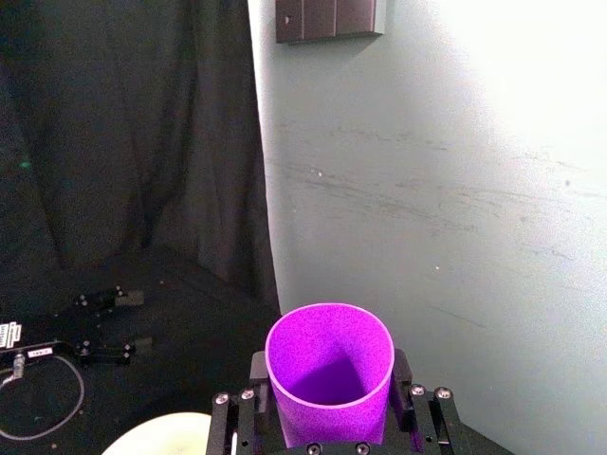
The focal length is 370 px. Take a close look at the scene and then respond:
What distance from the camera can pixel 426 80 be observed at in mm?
664

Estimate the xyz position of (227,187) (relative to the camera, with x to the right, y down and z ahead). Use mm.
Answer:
(-196, -106, 969)

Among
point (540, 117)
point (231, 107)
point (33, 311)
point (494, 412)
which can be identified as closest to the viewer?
point (540, 117)

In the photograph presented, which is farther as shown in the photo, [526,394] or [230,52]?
[230,52]

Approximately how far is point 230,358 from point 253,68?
2.152ft

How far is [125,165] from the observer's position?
2.757 feet

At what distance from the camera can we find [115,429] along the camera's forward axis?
444mm

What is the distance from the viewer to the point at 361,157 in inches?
31.53

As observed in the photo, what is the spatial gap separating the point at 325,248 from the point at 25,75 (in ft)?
2.35

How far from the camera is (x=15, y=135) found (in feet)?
2.30

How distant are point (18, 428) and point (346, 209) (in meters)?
0.67

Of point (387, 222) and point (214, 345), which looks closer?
point (214, 345)

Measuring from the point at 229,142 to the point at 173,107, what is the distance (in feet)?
0.50

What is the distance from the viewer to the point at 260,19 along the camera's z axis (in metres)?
0.90

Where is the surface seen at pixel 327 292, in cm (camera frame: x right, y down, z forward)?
(6.5, 16.9, 98.5)

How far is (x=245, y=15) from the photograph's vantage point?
869 mm

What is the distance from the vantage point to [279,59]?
2.938ft

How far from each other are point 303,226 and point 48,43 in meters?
0.66

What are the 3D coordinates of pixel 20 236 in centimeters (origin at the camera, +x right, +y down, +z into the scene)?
(-56.4, 1.7, 73.8)

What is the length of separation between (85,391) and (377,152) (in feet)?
2.11

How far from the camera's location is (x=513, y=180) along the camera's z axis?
0.61m

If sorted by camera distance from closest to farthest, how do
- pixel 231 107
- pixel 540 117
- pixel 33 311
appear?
pixel 540 117
pixel 33 311
pixel 231 107

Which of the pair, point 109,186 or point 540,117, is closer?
point 540,117
